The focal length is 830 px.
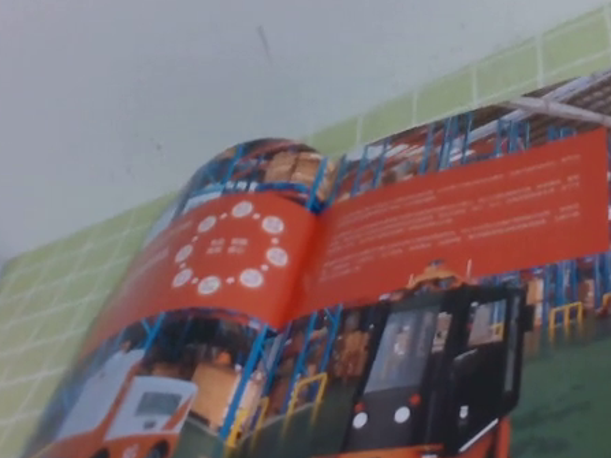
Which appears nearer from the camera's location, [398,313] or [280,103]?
[398,313]

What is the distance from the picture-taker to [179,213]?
0.607 metres

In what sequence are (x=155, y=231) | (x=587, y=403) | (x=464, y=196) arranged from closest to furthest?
(x=587, y=403) → (x=464, y=196) → (x=155, y=231)

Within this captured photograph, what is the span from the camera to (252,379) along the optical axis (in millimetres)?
453

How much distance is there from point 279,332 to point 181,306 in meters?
0.067

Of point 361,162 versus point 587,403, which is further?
point 361,162

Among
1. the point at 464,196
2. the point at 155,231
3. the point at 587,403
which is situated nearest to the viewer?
the point at 587,403

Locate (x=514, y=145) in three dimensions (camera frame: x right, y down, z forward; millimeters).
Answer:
(122, -49, 480)

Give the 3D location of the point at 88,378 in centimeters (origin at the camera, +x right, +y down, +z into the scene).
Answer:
(-13.2, 9.1, 51.8)

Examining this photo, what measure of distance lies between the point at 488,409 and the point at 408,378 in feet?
0.160

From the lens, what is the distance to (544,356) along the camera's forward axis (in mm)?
351

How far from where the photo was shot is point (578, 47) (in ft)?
1.785

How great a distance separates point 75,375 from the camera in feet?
1.785

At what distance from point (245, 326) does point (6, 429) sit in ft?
0.701

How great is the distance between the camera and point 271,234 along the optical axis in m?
0.530

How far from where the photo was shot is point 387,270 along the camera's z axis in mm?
456

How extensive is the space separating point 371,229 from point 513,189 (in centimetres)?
9.1

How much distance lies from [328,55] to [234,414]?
29.4cm

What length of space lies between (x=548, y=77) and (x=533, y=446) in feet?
0.975

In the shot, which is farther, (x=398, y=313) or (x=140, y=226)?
(x=140, y=226)

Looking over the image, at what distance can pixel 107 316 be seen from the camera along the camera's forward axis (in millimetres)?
571

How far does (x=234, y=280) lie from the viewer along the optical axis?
503mm

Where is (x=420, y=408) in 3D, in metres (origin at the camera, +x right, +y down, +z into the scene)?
(0.051, 0.080, 0.367)
